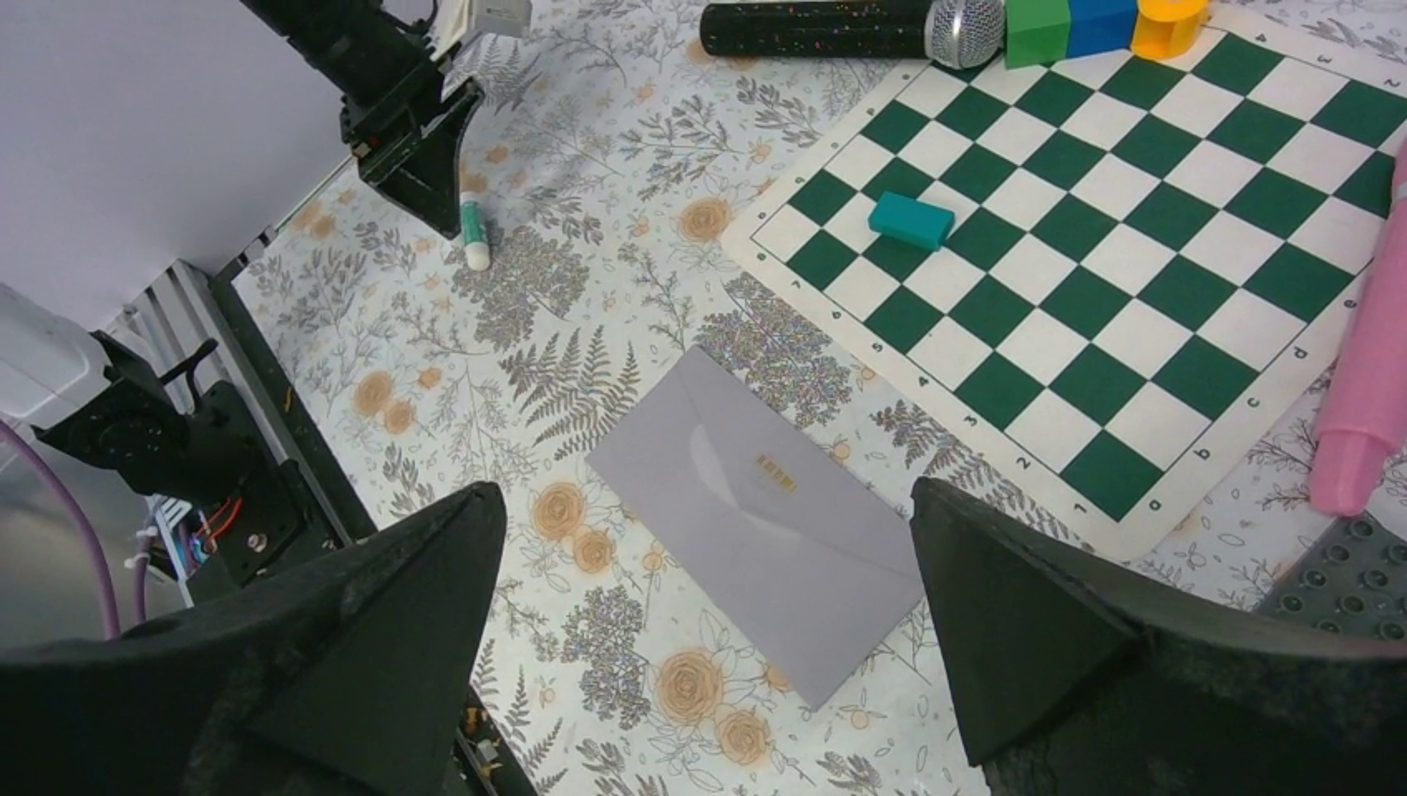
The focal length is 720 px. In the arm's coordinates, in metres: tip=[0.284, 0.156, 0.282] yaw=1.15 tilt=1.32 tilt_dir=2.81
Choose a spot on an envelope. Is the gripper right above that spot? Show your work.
Envelope: pixel (793, 546)
Where the gripper would land: (880, 641)
Error right in the picture: about -0.046 m
Error up in the picture: about 0.055 m
Picture right, in the arm's axes = (cos(yaw), sin(yaw)) = (cos(1.15), sin(1.15)) = (0.408, 0.913)
Picture up, in the arm's axes = (-sin(yaw), cos(yaw)) = (-0.913, 0.408)
Move = error right * picture right + error up * picture up = -0.046 * (0.408, 0.913) + 0.055 * (-0.913, 0.408) = (-0.069, -0.020) m
New position = tip + move = (0.284, 0.156) + (-0.069, -0.020) = (0.215, 0.136) m
Distance to move = sqrt((-0.069)^2 + (-0.020)^2) = 0.072 m
Lined up (within 0.02 m)? 0.072 >= 0.02, so no
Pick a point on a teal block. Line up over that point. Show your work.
Teal block: pixel (906, 219)
Where the gripper would land: (880, 641)
Error right in the picture: about 0.044 m
Error up in the picture: about 0.257 m
Picture right, in the arm's axes = (cos(yaw), sin(yaw)) = (cos(1.15), sin(1.15)) = (0.408, 0.913)
Picture up, in the arm's axes = (-sin(yaw), cos(yaw)) = (-0.913, 0.408)
Move = error right * picture right + error up * picture up = 0.044 * (0.408, 0.913) + 0.257 * (-0.913, 0.408) = (-0.217, 0.145) m
New position = tip + move = (0.284, 0.156) + (-0.217, 0.145) = (0.067, 0.301) m
Distance to move = sqrt((-0.217)^2 + 0.145^2) = 0.261 m
Lined up before the move (within 0.02 m)? 0.261 >= 0.02, so no
